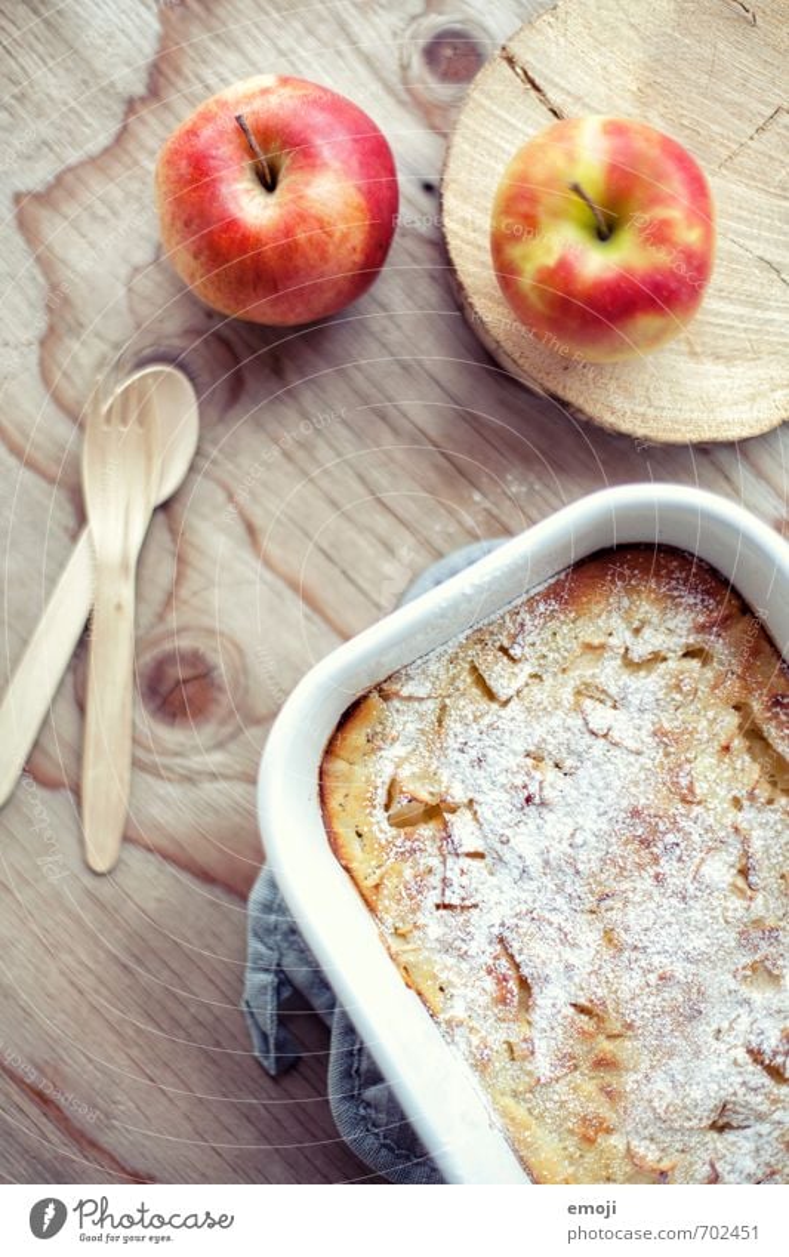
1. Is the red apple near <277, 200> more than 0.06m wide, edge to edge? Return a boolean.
true
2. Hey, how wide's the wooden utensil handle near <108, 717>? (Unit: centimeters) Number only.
1.3
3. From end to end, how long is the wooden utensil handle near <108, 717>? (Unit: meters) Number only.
0.097
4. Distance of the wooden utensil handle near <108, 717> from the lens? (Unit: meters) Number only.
0.547
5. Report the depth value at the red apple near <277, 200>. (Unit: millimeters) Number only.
514
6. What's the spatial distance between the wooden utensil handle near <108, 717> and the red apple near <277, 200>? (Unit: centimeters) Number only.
17.1
